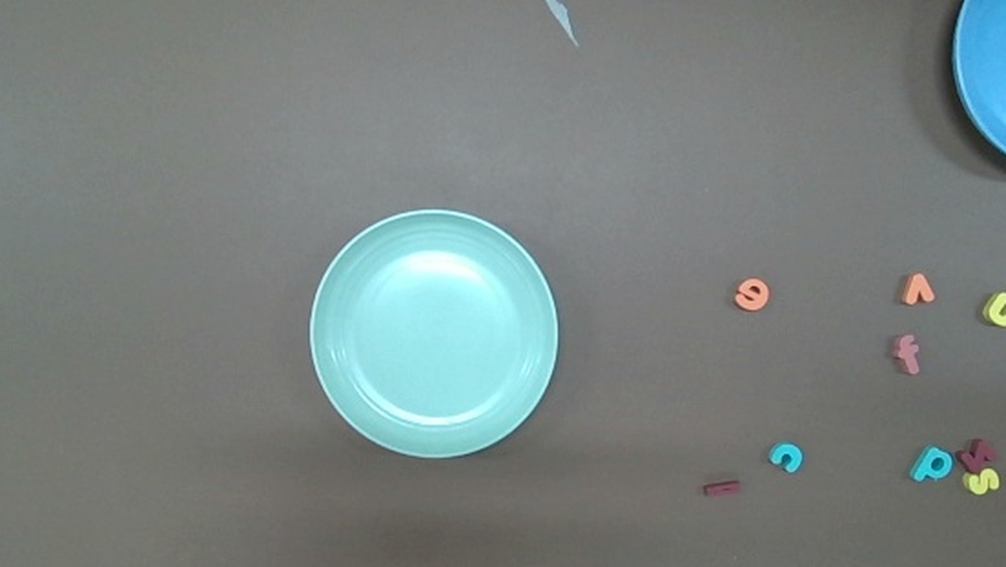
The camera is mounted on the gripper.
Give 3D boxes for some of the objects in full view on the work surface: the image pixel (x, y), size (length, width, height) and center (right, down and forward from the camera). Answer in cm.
1. mint green plate: [434, 334], [19.3, 19.1, 2.2], [-5.5, 4.2, 57.3] cm

